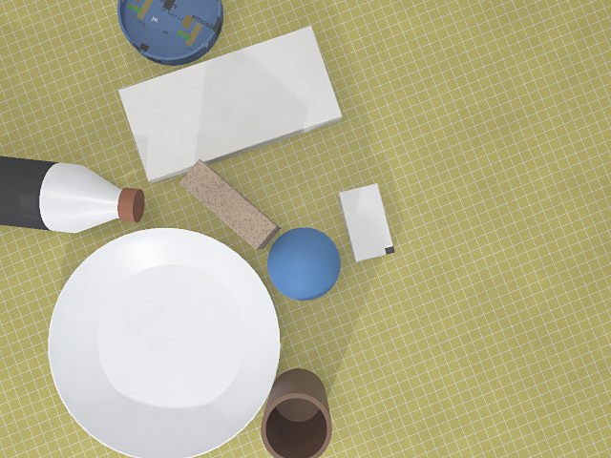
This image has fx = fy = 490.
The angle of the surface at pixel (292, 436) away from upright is 1°.
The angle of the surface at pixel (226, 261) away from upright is 54°.
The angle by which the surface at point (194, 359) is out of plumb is 90°.
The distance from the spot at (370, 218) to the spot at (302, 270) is 91 mm.
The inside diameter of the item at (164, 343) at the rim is 203 mm.
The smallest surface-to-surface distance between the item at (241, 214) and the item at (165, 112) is 6 mm.
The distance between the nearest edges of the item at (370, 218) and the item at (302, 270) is 17 mm.
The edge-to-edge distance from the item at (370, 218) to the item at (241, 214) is 60 mm.
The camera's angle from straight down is 2°.
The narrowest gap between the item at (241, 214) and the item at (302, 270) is 6 mm.
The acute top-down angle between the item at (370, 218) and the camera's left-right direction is 76°.
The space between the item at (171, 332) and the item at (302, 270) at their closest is 8 mm.
